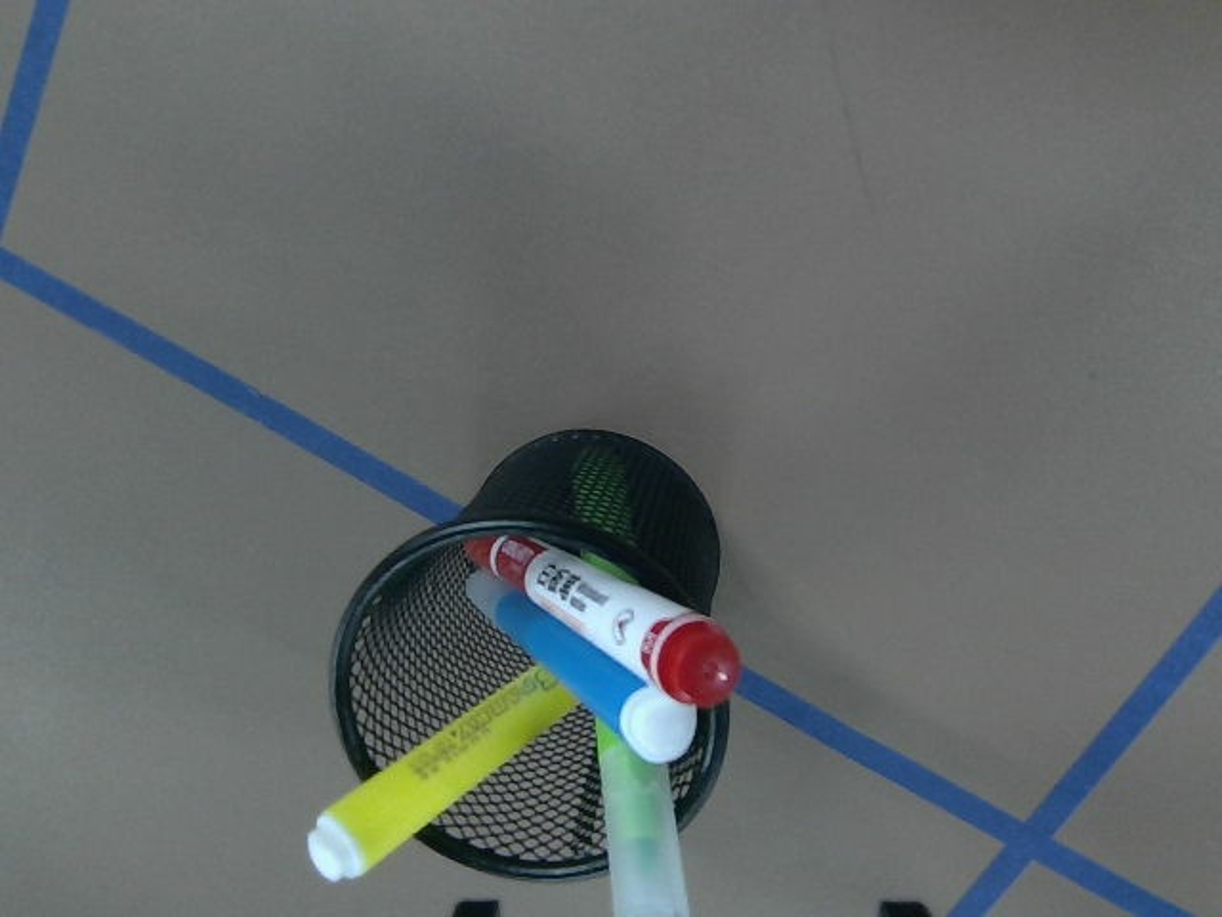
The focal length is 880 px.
(1) In the camera image, which way should you move to go from the red cap at [697, 667] toward the yellow pen at [354, 835], left or right?
Solution: left
(2) Someone directly behind the camera, looking where it looks, wants to face the yellow pen at [354, 835]. Should they turn right or left?
Solution: left
